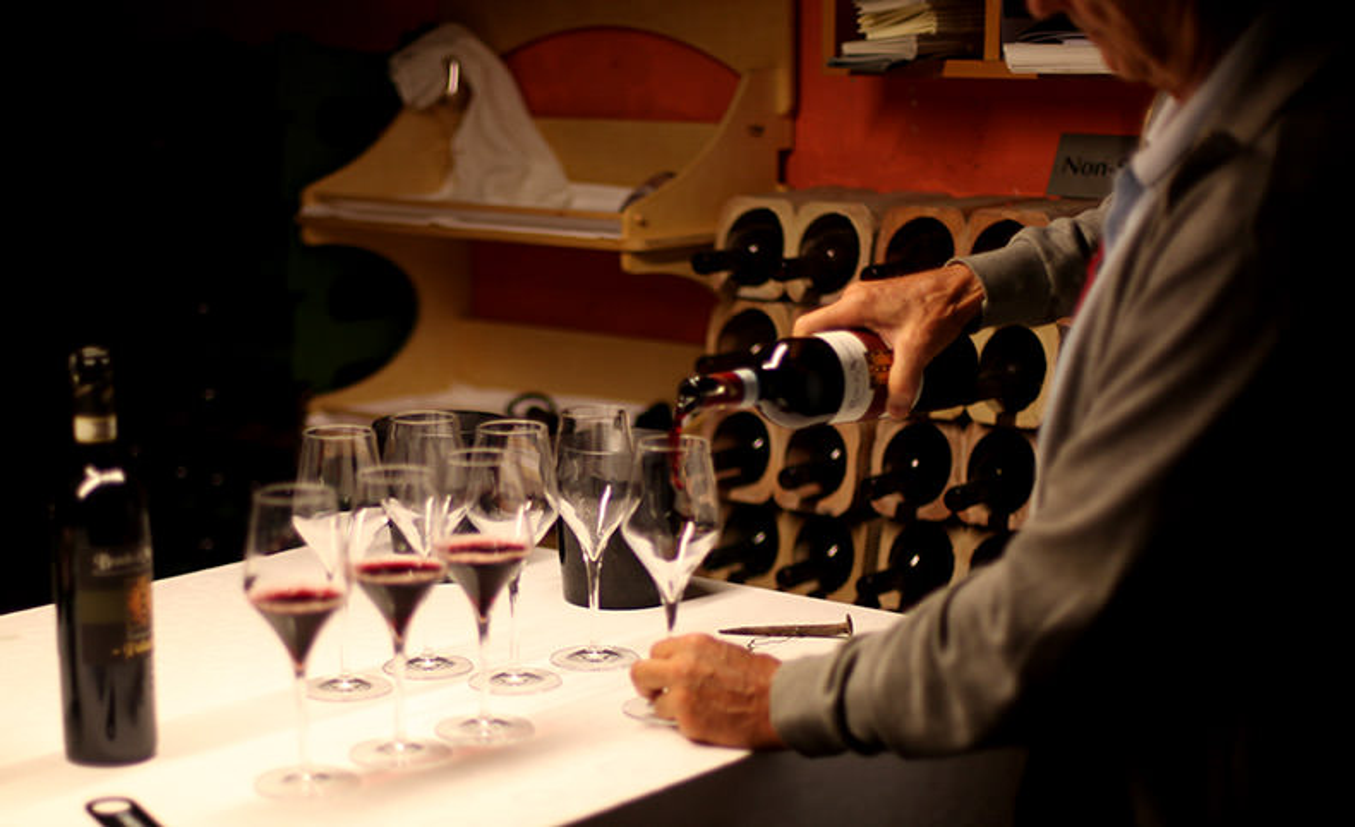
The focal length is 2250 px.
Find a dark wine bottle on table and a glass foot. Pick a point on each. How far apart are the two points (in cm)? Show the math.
Dark wine bottle on table: at (102, 584), depth ≈ 161.1 cm
Glass foot: at (304, 783), depth ≈ 161.0 cm
Gap in the image plane ≈ 20.3 cm
Depth gap = 161.1 - 161.0 = 0.1 cm
Straight-line distance = sqrt(gap in the image plane^2 + depth gap^2) = sqrt(20.3^2 + 0.1^2) = 20.3 cm
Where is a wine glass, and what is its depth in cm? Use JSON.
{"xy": [295, 603], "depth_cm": 160.7}
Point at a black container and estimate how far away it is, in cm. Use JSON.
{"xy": [614, 567], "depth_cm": 202.8}
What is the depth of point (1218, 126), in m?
1.52
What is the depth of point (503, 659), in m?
1.88
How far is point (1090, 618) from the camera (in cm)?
150.4
